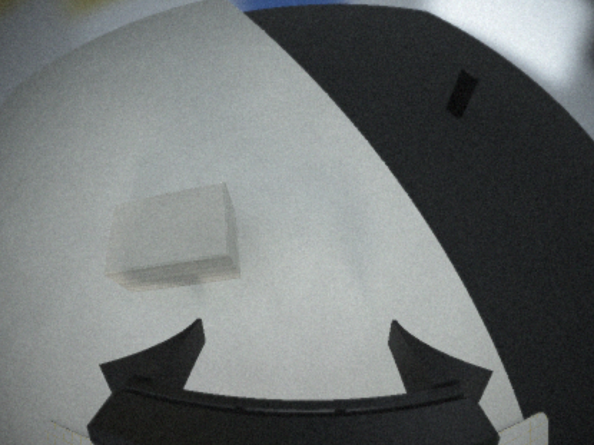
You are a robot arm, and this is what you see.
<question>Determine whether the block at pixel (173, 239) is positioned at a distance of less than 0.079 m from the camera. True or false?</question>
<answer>False.</answer>
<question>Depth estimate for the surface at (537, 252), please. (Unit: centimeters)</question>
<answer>~113.2 cm.</answer>
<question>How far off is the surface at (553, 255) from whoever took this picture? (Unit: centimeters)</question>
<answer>~111.9 cm.</answer>
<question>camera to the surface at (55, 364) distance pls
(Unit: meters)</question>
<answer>~0.135 m.</answer>
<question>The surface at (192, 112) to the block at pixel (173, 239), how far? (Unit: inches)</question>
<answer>~7.7 in.</answer>
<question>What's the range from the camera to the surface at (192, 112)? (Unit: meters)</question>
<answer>~0.282 m.</answer>
